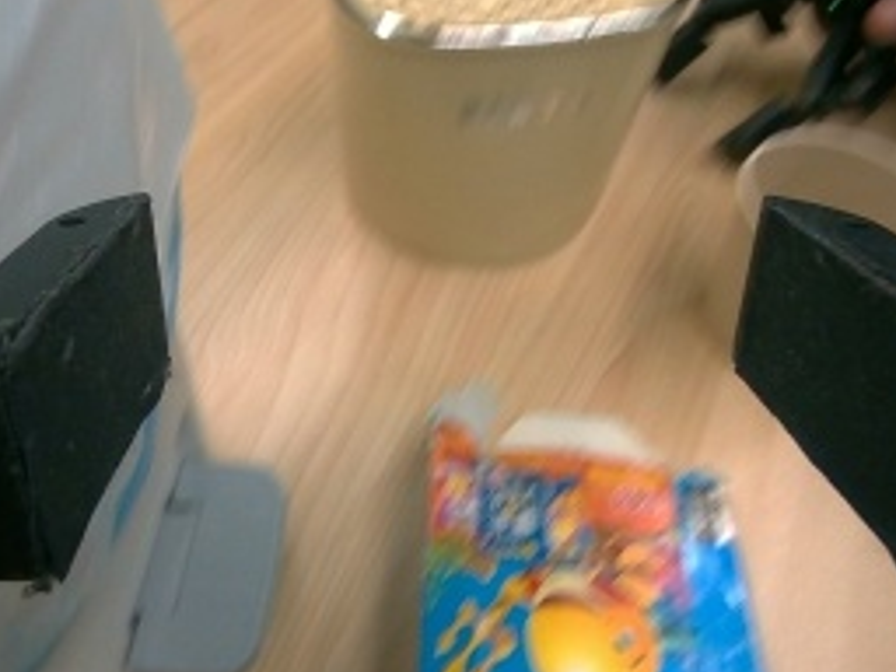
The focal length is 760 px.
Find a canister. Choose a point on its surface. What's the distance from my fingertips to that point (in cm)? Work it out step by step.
Where the fingertips would meet: at (466, 276), depth ≈ 11.2 cm
Canister: at (498, 54), depth ≈ 26.3 cm
Forward = object depth − fingertip depth = 26.3 − 11.2 = 15.1 cm
Right of the fingertips ≈ 2.5 cm
Down from the fingertips ≈ -7.4 cm
Total distance = √(forward² + right² + down²) = √(15.1² + 2.5² + (-7.4)²) = 17.0 cm
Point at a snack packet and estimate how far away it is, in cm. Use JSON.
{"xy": [586, 561], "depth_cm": 24.8}
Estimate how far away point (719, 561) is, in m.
0.252
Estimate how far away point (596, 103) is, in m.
0.293
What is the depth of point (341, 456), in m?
0.298
